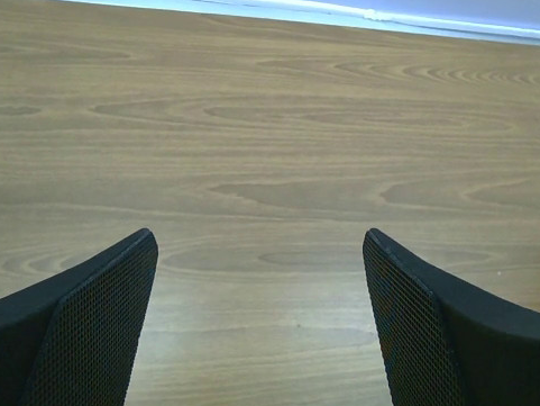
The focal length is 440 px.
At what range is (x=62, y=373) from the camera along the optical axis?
0.088 metres

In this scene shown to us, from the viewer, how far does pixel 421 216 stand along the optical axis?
1.619 feet

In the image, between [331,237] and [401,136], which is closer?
[331,237]

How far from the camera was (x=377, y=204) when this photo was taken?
48.9cm

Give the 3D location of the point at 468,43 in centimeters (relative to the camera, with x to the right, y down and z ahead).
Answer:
(27.6, -22.1, 59.3)

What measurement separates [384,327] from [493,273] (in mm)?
421

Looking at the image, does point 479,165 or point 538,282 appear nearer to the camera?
point 538,282

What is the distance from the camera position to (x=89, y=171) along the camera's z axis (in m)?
0.448

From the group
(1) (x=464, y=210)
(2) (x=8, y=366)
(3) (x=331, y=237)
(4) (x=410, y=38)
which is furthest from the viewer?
(4) (x=410, y=38)

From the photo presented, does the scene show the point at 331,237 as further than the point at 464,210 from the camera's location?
No

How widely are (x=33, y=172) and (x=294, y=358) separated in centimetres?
31.5

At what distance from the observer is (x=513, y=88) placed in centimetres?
57.9

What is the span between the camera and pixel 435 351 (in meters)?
0.085

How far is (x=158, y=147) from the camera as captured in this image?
1.537 feet

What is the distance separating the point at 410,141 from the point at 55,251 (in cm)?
40.5

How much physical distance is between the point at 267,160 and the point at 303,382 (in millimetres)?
228

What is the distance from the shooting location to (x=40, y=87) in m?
0.470

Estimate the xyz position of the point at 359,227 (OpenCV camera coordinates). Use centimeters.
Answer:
(9.7, 2.6, 47.6)

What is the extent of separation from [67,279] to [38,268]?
0.355 metres

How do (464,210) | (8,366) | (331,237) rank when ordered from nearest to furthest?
(8,366), (331,237), (464,210)

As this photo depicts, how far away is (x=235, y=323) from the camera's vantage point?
16.68 inches

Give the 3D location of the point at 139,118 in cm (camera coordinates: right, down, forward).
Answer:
(-14.2, -9.2, 47.6)

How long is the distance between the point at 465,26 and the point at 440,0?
5.9cm
